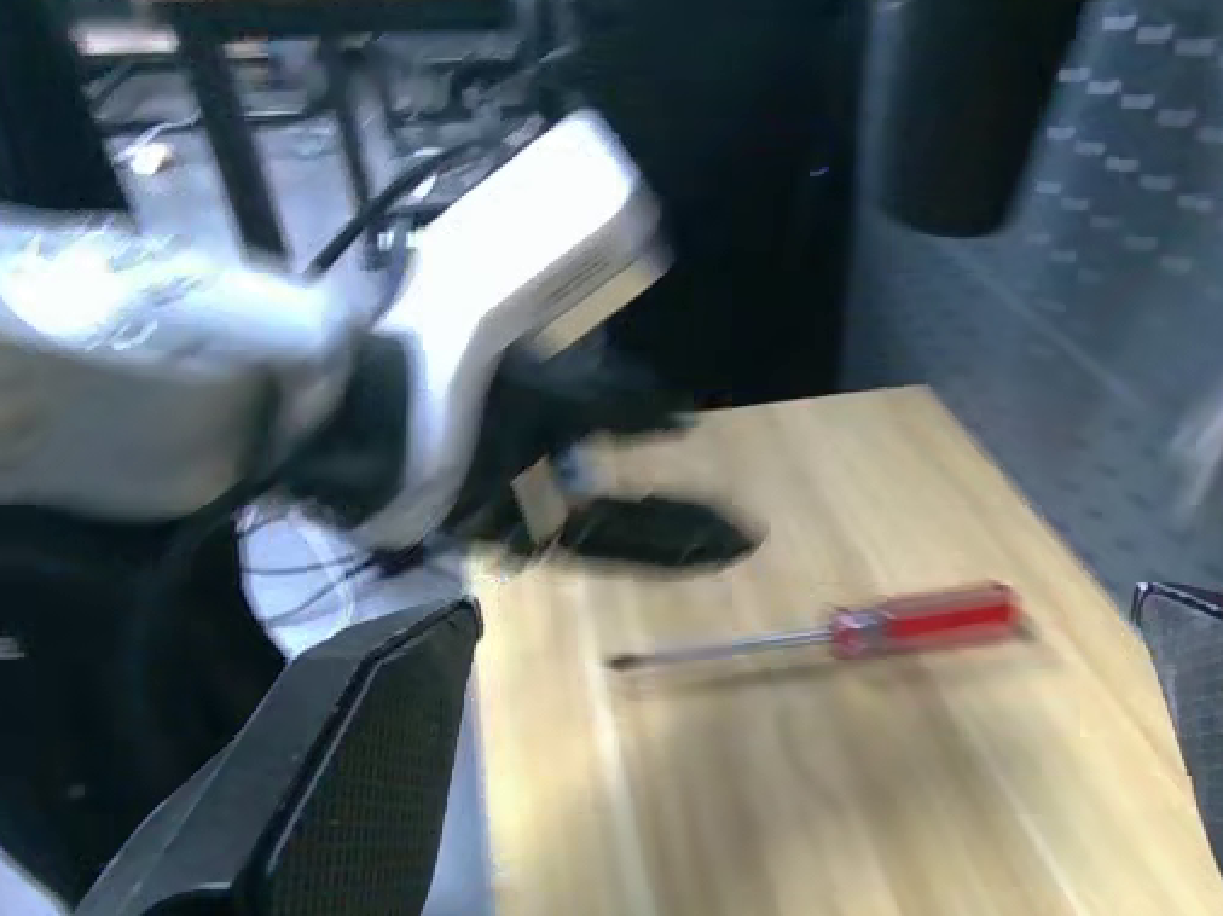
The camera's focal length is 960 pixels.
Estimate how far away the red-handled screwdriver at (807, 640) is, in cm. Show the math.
Physical size ≈ 17.2 cm
Endpoints: (616, 671), (1017, 608)
Apparent size = √((1017 - 616)² + (671 - 608)²) = 406 px
Depth = focal length · physical size / apparent size = 960 · 17.2 / 406 = 40.7 cm
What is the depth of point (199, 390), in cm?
19.6
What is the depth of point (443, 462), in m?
0.23
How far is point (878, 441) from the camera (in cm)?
54.7
